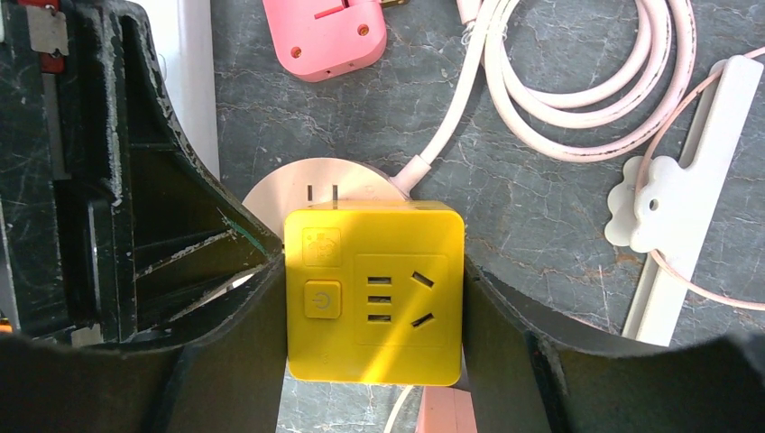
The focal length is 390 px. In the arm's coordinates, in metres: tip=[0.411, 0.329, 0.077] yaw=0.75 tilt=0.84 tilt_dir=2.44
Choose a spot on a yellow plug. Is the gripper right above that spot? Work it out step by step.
Yellow plug: at (373, 252)
Going straight down, the gripper lands at: (376, 261)
Offset right in the image: about 0.003 m
Offset up in the image: about 0.007 m
Image right, in the arm's axes = (cos(yaw), sin(yaw)) = (cos(0.75), sin(0.75)) = (0.732, 0.682)
Image up, in the arm's axes = (-sin(yaw), cos(yaw)) = (-0.682, 0.732)
Move = offset right * image right + offset up * image up = 0.003 * (0.732, 0.682) + 0.007 * (-0.682, 0.732) = (-0.003, 0.007) m
New position = tip + move = (0.411, 0.329) + (-0.003, 0.007) = (0.408, 0.336) m
Length of the move = sqrt((-0.003)^2 + 0.007^2) = 0.008 m
Lined up (within 0.02 m)? 0.008 < 0.02, so yes
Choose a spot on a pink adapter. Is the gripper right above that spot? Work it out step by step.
Pink adapter: at (327, 32)
Going straight down, the gripper lands at: (376, 261)
Offset right in the image: about -0.031 m
Offset up in the image: about 0.106 m
Image right, in the arm's axes = (cos(yaw), sin(yaw)) = (cos(0.75), sin(0.75)) = (0.732, 0.682)
Image up, in the arm's axes = (-sin(yaw), cos(yaw)) = (-0.682, 0.732)
Move = offset right * image right + offset up * image up = -0.031 * (0.732, 0.682) + 0.106 * (-0.682, 0.732) = (-0.095, 0.056) m
New position = tip + move = (0.411, 0.329) + (-0.095, 0.056) = (0.316, 0.385) m
Length of the move = sqrt((-0.095)^2 + 0.056^2) = 0.110 m
Lined up (within 0.02 m)? 0.110 >= 0.02, so no
